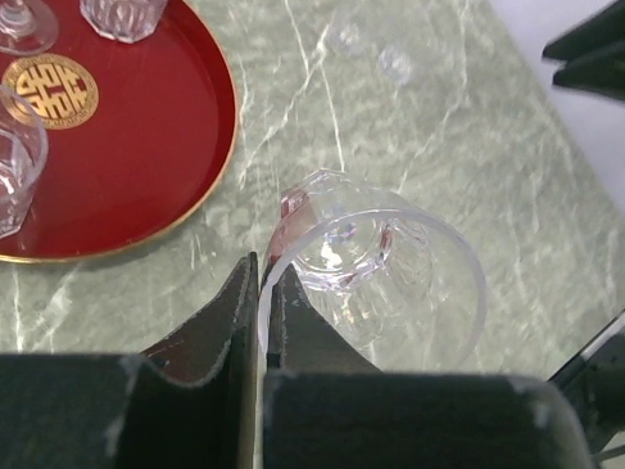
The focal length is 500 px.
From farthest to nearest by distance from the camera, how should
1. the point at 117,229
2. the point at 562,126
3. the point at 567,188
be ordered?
the point at 562,126 → the point at 567,188 → the point at 117,229

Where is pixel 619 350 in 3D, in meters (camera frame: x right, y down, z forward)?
(0.361, 0.136, 0.610)

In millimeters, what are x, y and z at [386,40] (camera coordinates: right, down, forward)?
(92, -241, 617)

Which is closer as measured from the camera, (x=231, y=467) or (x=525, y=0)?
(x=231, y=467)

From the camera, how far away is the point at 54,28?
15.96 inches

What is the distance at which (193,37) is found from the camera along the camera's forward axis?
46.4cm

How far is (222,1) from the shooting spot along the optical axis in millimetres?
513

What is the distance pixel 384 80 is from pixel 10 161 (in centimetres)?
40.8

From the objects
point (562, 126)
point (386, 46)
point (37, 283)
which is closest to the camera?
point (37, 283)

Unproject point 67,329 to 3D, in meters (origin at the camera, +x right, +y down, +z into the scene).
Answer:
(-0.170, 0.066, 0.343)

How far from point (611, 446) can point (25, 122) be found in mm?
619

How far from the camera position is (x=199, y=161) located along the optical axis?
1.412ft

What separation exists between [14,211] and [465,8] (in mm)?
668

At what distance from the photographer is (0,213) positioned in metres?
0.309

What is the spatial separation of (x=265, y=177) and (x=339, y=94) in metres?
0.150

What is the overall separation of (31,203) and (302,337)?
0.336 m

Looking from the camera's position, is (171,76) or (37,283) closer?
(37,283)

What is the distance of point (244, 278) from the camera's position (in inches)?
4.95

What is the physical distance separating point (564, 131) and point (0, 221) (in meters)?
0.721

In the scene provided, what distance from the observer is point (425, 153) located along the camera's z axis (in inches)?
22.75

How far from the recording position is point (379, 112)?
56.6 cm

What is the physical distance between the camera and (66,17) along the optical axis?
0.416 meters

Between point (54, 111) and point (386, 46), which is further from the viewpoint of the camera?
point (386, 46)
